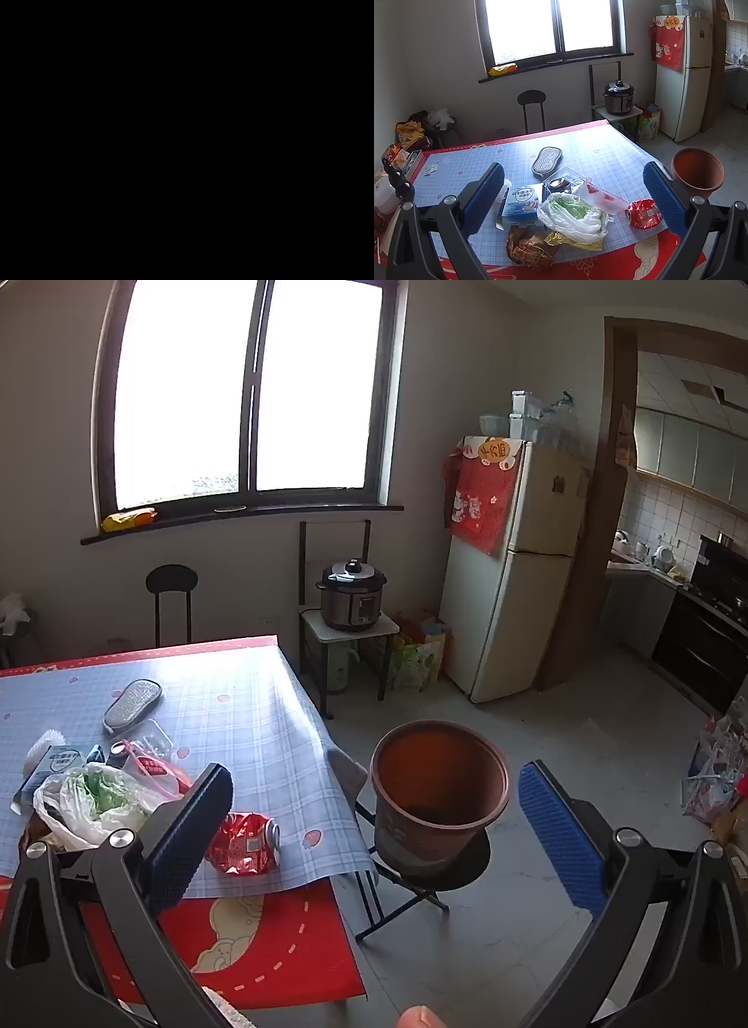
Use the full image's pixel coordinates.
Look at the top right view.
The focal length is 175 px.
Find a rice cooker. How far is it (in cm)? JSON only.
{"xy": [618, 100], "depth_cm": 148.2}
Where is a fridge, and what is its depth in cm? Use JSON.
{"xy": [684, 76], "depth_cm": 140.6}
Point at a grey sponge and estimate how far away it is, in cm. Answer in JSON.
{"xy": [547, 162], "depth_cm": 64.4}
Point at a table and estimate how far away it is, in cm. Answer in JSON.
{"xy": [602, 149], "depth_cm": 71.0}
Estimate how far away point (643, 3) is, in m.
1.54
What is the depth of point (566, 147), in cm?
74.9
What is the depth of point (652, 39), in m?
1.64
